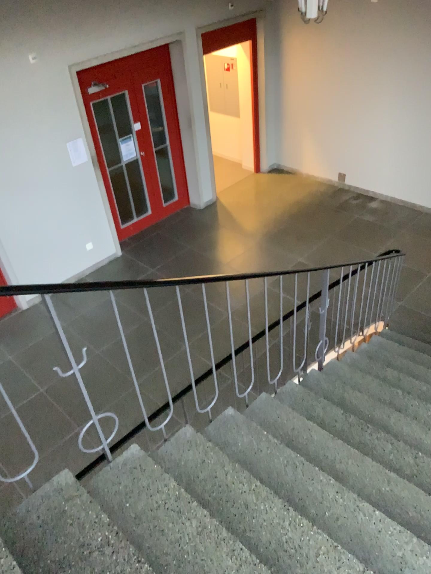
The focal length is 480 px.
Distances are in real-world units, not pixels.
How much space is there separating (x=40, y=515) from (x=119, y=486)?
13.2 inches

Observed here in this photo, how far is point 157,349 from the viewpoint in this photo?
206 centimetres

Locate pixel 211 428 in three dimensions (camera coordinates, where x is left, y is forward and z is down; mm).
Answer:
(18, 2482, 763)

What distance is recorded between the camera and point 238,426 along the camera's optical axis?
248 cm

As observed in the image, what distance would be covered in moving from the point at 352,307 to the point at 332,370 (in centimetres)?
52

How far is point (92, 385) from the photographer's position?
14.1ft

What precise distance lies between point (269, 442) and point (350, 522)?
520 mm

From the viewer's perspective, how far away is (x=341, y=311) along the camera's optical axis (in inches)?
141

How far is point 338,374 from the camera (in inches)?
138

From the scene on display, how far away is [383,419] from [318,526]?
1.13 meters

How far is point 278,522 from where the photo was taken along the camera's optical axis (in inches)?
75.8

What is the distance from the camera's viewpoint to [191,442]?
2.30 m

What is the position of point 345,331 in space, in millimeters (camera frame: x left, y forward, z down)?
(-1027, 3758, 400)

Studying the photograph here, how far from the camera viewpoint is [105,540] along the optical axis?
63.5 inches

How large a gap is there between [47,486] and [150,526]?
42 cm

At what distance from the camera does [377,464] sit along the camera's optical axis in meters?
2.48

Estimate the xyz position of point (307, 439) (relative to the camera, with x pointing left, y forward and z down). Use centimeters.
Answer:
(-49, 253, 84)
